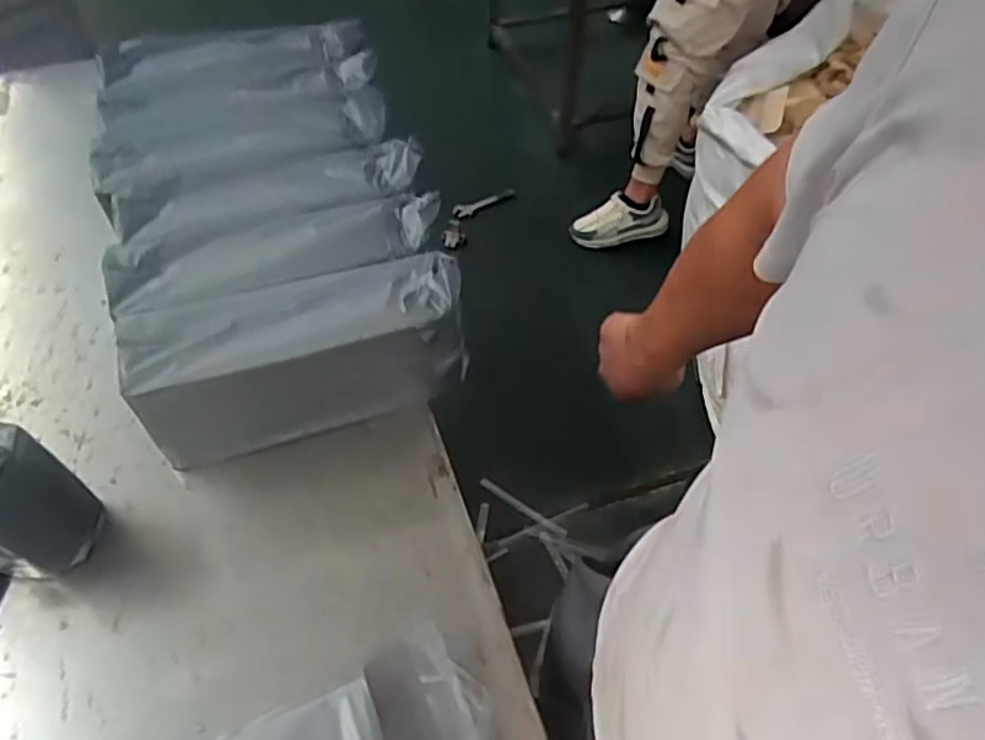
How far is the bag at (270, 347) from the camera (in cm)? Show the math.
Opposite edges: (123, 399), (461, 325)
Physical size ≈ 33.8 cm
Size in pixels = √((461 − 123)² + (399 − 325)²) = 346 px
Focal length ≈ 710 px
Depth = focal length × physical size / size in pixels = 710 × 33.8 / 346 = 69.4 cm
